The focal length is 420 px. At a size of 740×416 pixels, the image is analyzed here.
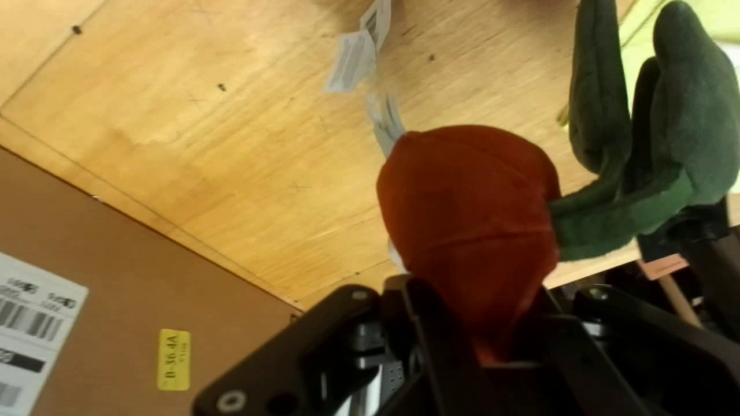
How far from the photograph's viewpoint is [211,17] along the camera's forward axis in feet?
0.849

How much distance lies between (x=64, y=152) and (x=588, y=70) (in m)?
0.362

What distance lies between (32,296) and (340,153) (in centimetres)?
23.2

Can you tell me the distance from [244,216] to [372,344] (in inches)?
11.52

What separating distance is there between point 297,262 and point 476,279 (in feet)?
1.100

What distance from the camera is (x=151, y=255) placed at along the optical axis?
0.369 meters

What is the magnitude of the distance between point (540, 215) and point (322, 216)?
0.923 feet

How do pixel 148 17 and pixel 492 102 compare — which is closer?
pixel 148 17

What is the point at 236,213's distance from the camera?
1.251 ft

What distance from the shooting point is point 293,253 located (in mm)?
425

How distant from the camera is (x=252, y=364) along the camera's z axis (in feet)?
0.305

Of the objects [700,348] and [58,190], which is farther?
[58,190]

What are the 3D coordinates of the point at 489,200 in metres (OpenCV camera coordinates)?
(0.034, -0.003, 0.123)

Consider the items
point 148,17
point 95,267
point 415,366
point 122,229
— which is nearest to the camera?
point 415,366

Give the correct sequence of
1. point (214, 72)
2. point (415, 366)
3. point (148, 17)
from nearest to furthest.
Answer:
point (415, 366) → point (148, 17) → point (214, 72)

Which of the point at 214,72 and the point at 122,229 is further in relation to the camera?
the point at 122,229

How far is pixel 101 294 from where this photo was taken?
318 millimetres

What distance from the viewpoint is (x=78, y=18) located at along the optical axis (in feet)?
0.846

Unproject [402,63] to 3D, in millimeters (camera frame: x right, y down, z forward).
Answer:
(20, -99, 283)

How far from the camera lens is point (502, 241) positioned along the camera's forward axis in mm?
119

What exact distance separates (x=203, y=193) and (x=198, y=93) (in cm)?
9.9

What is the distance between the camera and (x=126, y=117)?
308 millimetres

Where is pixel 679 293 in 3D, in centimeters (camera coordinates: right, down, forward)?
(84.0, 22.7, 115.9)
